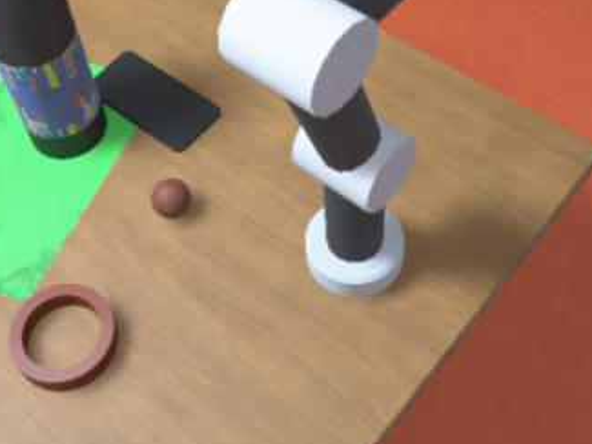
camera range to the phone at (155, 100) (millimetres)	1076
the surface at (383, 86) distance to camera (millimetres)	1082
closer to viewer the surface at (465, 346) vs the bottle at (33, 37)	bottle at (33, 37)
